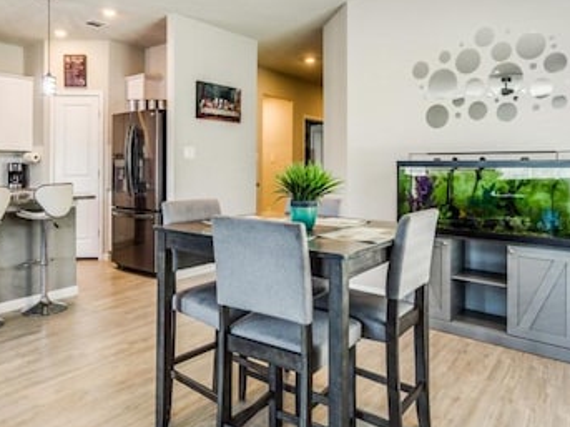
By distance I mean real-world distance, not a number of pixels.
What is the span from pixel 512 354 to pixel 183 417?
7.10ft

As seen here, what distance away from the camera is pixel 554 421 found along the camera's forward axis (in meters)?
2.44

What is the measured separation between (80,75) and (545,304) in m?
5.30

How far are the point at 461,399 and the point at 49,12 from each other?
4.82 meters

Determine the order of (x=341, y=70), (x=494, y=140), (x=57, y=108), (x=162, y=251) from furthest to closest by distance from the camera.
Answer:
(x=57, y=108)
(x=341, y=70)
(x=494, y=140)
(x=162, y=251)

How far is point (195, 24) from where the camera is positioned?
4.72 meters

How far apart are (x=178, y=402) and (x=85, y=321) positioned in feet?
4.80

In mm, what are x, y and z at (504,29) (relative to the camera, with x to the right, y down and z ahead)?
(1641, -1424, 3550)

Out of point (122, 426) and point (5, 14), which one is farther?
point (5, 14)

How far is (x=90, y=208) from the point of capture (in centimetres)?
557

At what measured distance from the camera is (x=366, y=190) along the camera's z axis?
4290mm

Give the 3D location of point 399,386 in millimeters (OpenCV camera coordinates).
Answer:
(429, 661, 1930)

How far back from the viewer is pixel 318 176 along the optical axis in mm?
1996

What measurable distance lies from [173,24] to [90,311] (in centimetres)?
296

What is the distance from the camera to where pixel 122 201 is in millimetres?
5014

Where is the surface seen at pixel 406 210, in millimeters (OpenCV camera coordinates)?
(910, -51, 3682)

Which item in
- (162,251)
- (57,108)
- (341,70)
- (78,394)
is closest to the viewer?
(162,251)

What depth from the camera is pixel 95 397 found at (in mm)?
2370

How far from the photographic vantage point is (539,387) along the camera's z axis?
2.78 m

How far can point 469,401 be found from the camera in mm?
2594

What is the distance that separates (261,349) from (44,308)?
271 centimetres

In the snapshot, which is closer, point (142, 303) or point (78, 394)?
point (78, 394)
